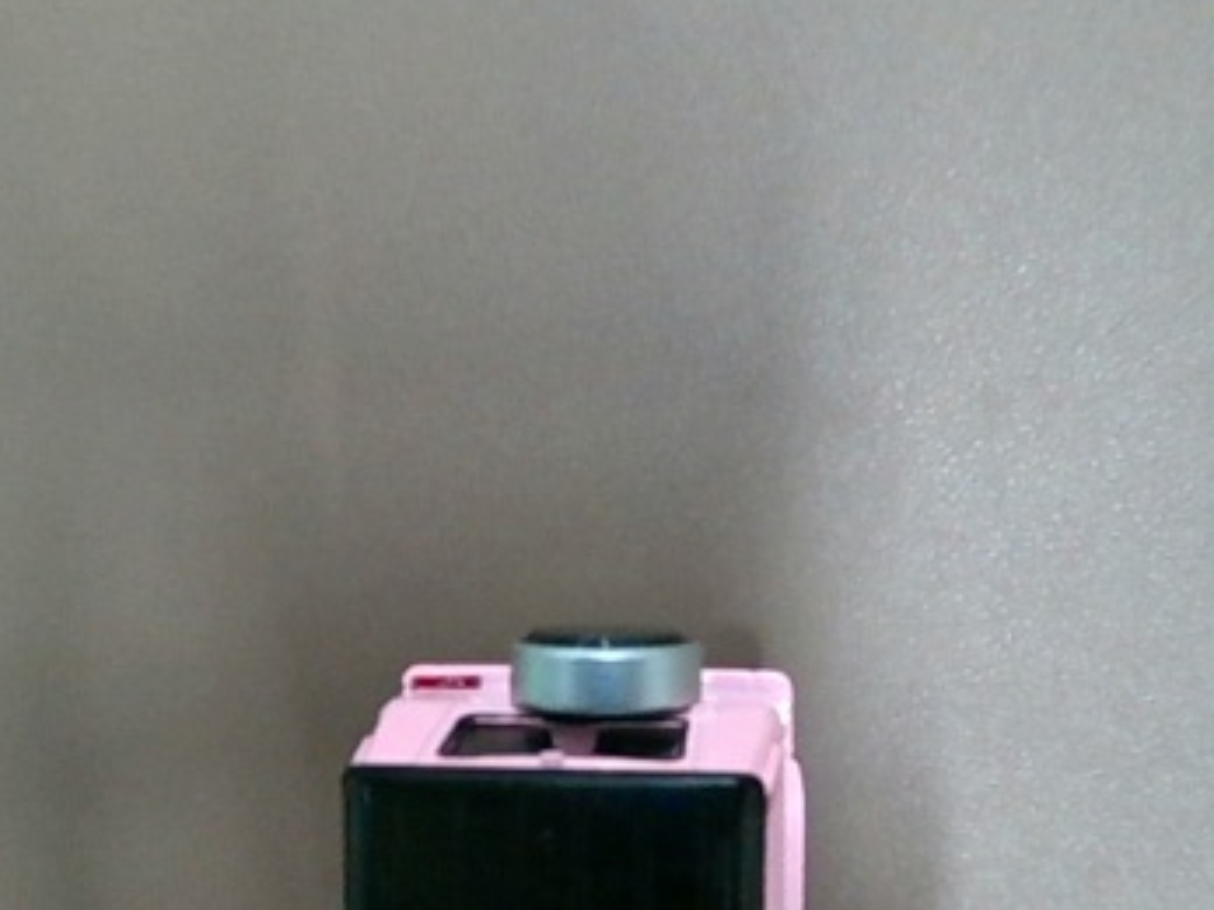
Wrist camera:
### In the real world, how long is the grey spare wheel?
I'd say 0.019 m.

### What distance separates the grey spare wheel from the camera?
Looks like 0.136 m.

